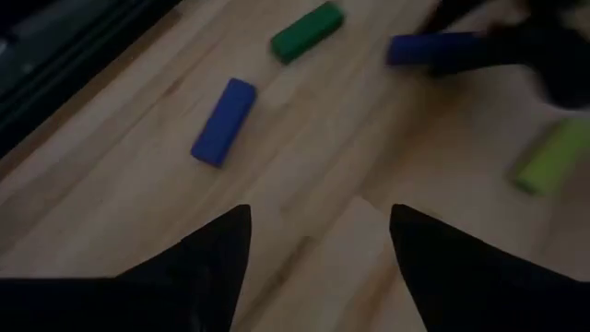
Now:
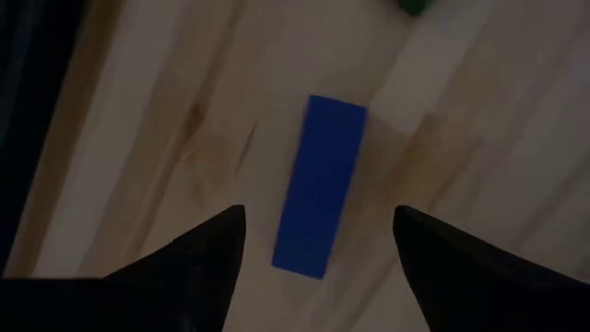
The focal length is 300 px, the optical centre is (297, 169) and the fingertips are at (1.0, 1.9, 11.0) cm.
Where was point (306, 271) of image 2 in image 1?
[210, 158]
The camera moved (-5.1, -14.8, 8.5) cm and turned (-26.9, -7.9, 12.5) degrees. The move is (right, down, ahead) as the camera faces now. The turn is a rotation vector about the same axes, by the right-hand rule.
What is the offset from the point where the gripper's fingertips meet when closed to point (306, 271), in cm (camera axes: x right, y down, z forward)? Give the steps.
Match in image 1: (210, 158)
Lens distortion: small
With the camera's turn undone = (210, 158) rotated by (26.9, 7.9, -12.5) degrees = (229, 25)
Shift in y = 25 − 271 = -246 px
Pixels from centre = 25 − 169 = -144 px
Depth = (focal length × move down − pixels from centre × move ahead) / shift = (300 × (-14.8) − (-144) × 8.5) / (-246) = (-4440 − (-1224)) / (-246) = -3216 / (-246) = 13.1 cm
Right of the camera = (x − centre x) × depth / focal length = (306 − 297) × 13.1 / 300 = 0.4 cm
Down from the camera = (y − centre y) × depth / focal length = (271 − 169) × 13.1 / 300 = 4.5 cm
From the fingertips = (right, down, depth) − fingertips = (0.4, 4.5, 13.1) − (1.0, 1.9, 11.0) = (-0.6, 2.6, 2.1) cm
Between the fingers? no
